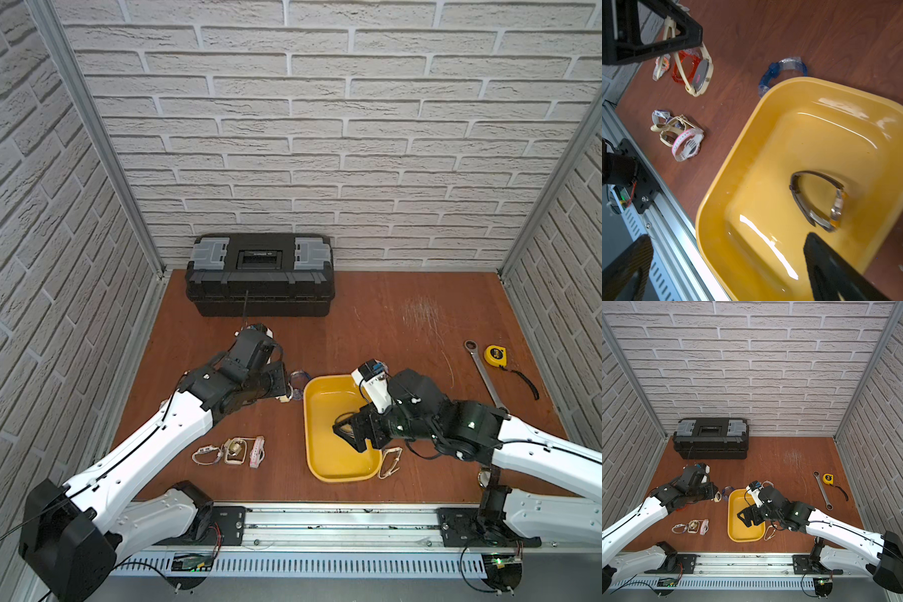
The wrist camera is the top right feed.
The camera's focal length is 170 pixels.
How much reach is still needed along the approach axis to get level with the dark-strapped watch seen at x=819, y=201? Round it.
10 centimetres
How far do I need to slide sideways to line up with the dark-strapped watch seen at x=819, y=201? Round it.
right by 11 centimetres
